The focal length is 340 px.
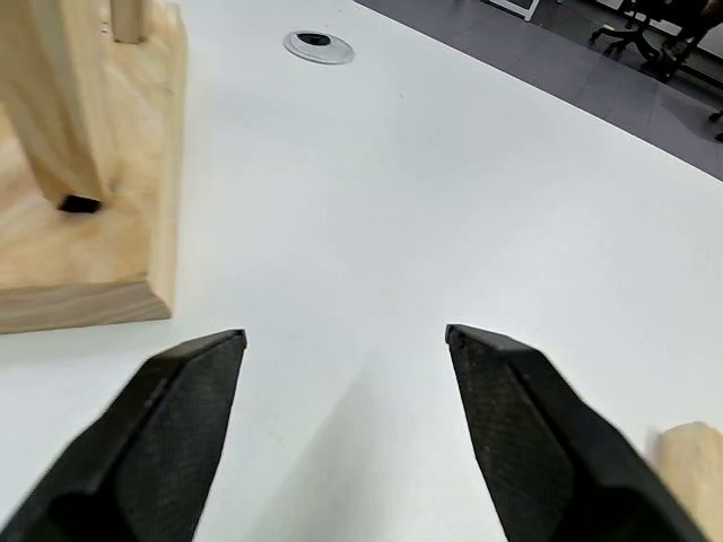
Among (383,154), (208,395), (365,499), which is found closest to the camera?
(208,395)

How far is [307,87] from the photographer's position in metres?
0.257

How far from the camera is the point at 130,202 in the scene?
0.447ft

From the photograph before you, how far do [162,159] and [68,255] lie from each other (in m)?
0.062

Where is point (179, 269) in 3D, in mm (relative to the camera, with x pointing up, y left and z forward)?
(14, 76, 149)

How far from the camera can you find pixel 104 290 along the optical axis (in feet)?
0.391

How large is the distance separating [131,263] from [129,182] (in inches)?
1.68

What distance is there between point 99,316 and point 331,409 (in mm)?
93

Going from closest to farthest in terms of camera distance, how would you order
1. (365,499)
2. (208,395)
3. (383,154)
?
1. (208,395)
2. (365,499)
3. (383,154)

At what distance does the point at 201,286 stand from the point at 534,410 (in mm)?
132

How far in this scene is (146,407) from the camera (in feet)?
0.191

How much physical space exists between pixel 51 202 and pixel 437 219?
0.179 meters

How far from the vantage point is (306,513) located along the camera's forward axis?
0.109 metres

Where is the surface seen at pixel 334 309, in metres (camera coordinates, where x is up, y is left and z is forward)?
(-0.004, 0.009, 0.153)

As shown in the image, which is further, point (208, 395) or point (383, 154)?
point (383, 154)

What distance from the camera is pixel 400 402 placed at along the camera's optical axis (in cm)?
13.3

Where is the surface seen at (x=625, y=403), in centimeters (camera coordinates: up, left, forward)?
(-4.6, -12.1, 15.4)

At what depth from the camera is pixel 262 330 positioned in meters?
0.141

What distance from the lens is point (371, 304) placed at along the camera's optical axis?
0.518 ft

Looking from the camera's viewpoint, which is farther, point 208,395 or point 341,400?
point 341,400

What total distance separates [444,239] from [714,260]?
0.191 metres

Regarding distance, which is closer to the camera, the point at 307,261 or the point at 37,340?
the point at 37,340

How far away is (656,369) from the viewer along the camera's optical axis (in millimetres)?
167
